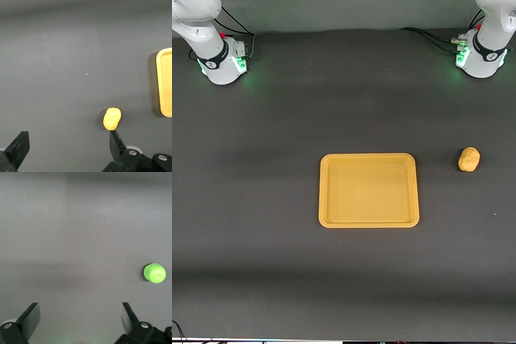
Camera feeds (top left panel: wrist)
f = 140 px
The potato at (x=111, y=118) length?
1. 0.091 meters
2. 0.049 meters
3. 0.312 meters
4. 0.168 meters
1. 0.091 meters
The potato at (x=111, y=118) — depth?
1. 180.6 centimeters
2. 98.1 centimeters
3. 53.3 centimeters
3. 53.3 centimeters
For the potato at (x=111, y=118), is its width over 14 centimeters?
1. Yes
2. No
2. No
